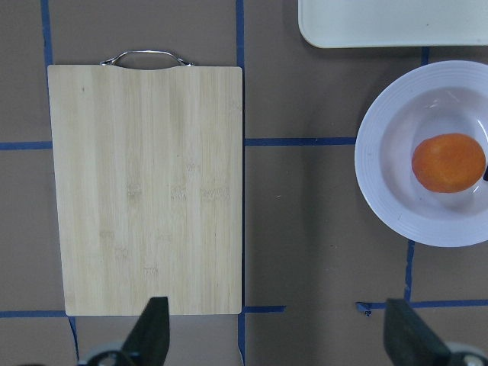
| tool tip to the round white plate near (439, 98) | 40.6 cm |
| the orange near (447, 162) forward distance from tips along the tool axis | 27.6 cm |
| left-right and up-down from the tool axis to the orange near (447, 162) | 23.4 cm right, 5.6 cm up |
